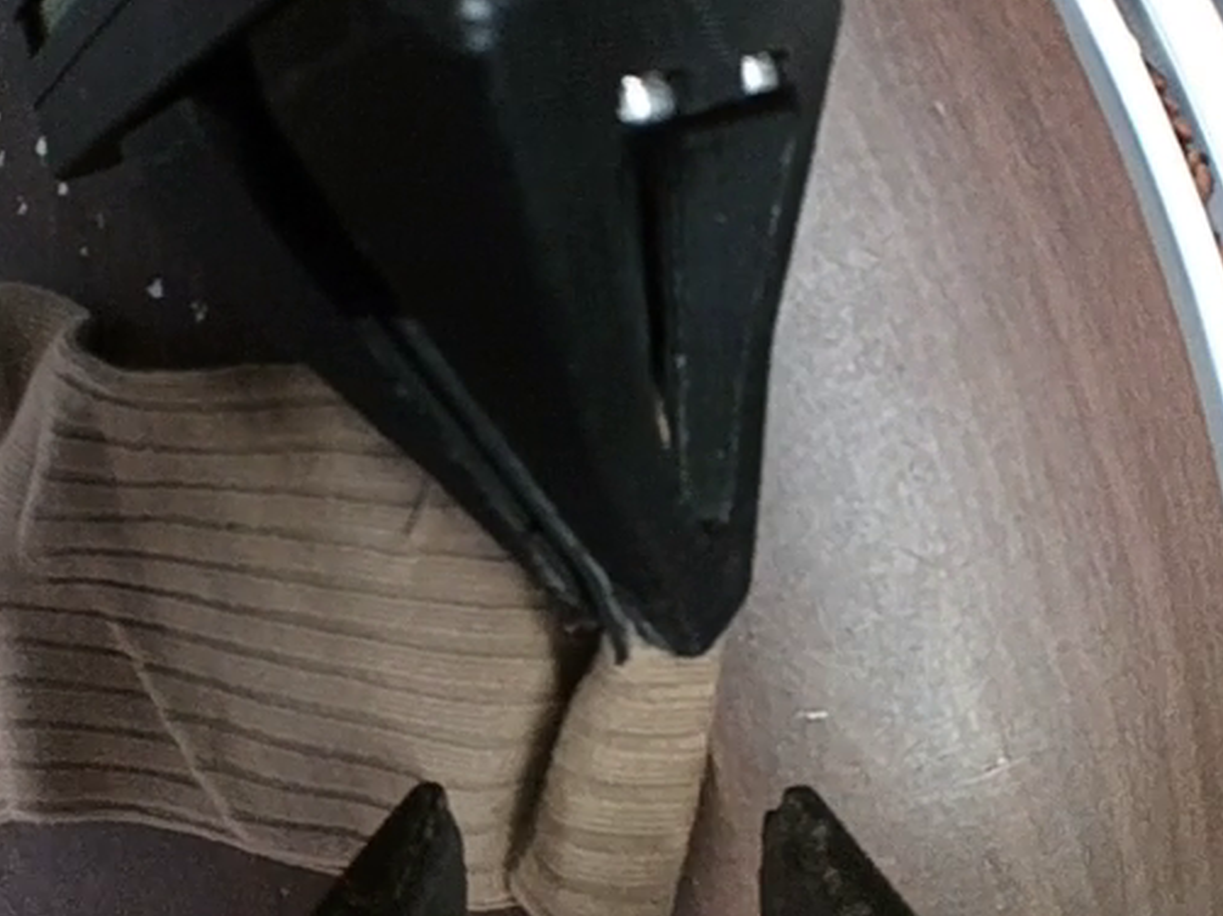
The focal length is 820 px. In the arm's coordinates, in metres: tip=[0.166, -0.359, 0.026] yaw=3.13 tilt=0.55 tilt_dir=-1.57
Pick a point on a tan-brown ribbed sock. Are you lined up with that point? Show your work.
Tan-brown ribbed sock: at (108, 595)
Spot straight below the gripper: (612, 817)
Error right in the picture ≈ -0.078 m
Error up in the picture ≈ 0.025 m
Picture right, in the arm's axes = (cos(yaw), sin(yaw)) = (cos(3.13), sin(3.13)) = (-1.000, 0.012)
Picture up, in the arm's axes = (-sin(yaw), cos(yaw)) = (-0.012, -1.000)
Move = error right × picture right + error up × picture up = -0.078 × (-1.000, 0.012) + 0.025 × (-0.012, -1.000) = (0.078, -0.026) m
Goal = tip + move = (0.166, -0.359) + (0.078, -0.026) = (0.244, -0.385) m
Length of the move = √(0.078² + (-0.026)²) = 0.082 m
Lined up (within 0.02 m)? 0.082 ≥ 0.02, so no
